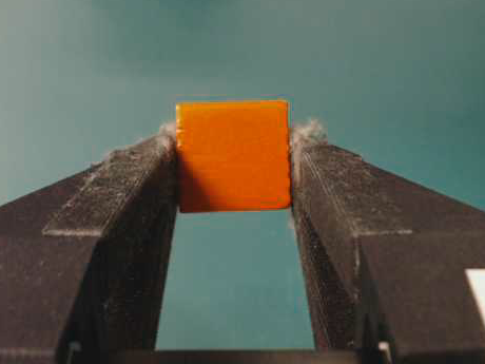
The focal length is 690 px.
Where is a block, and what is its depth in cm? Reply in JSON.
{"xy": [232, 155], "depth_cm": 15.5}
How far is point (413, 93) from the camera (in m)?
0.358
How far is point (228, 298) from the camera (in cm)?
30.6
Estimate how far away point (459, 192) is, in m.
0.337
